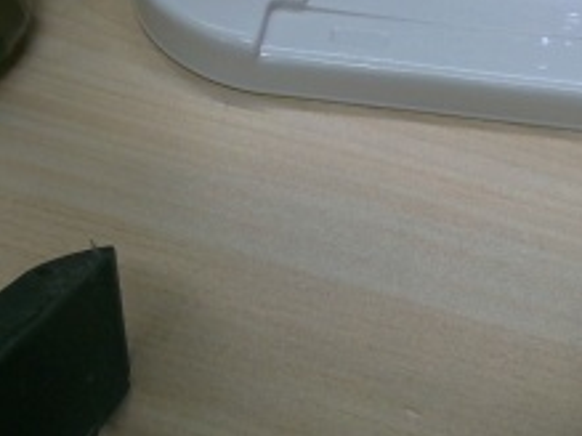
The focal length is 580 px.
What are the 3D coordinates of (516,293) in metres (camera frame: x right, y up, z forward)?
(0.040, -0.014, 0.100)

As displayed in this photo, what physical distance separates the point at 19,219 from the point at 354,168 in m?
0.066

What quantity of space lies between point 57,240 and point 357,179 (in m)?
0.058

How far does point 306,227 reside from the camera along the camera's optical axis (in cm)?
11.0

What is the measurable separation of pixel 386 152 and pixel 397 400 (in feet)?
0.162

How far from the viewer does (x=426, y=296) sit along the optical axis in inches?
3.98

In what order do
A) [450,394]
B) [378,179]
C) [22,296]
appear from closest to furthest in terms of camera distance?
[22,296] < [450,394] < [378,179]

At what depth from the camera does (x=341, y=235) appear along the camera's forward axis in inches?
4.28

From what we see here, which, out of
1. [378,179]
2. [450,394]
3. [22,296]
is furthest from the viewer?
[378,179]

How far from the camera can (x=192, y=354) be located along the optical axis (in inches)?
3.95

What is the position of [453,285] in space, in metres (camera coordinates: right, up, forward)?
(0.029, -0.012, 0.102)

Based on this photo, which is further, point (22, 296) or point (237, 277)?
point (237, 277)

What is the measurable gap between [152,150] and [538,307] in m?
0.081

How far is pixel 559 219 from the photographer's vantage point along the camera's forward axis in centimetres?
10.6

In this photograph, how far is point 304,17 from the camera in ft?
0.397

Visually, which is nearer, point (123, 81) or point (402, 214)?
point (402, 214)

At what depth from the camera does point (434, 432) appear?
0.295 ft

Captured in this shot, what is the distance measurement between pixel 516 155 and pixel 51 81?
10.2 cm

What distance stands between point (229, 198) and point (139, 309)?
0.027 m

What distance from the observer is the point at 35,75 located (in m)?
0.135

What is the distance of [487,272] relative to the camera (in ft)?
0.335

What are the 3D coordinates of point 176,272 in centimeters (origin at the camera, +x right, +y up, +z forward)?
(-2.1, -1.0, 10.8)

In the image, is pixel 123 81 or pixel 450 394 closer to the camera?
pixel 450 394
